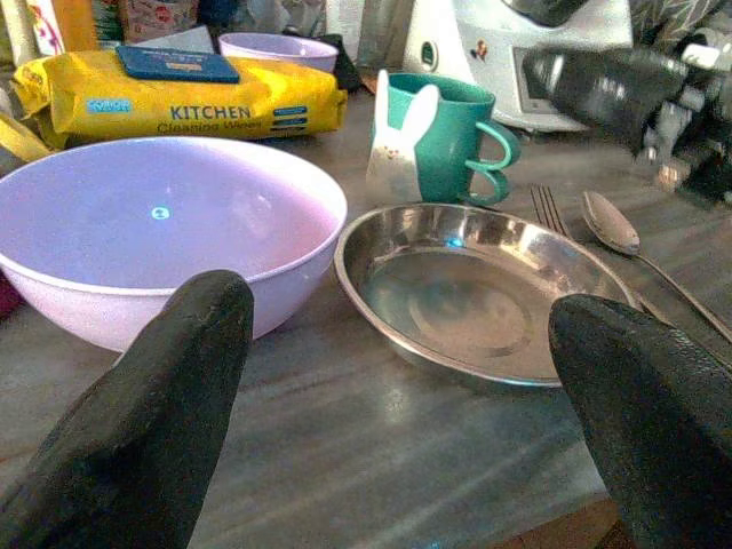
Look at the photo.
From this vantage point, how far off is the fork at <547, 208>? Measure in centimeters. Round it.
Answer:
Around 39 centimeters
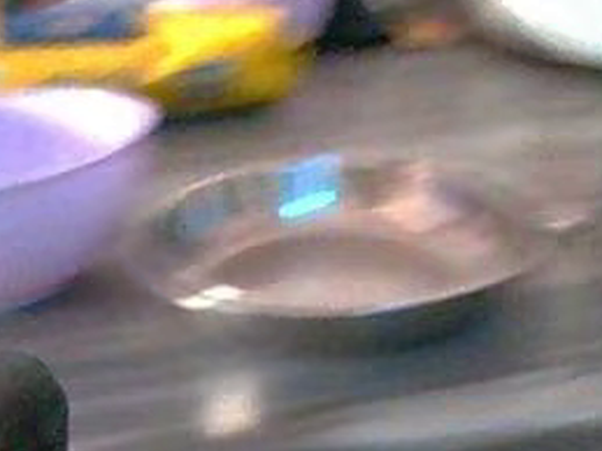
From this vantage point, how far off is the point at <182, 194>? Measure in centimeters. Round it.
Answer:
Around 40 centimeters
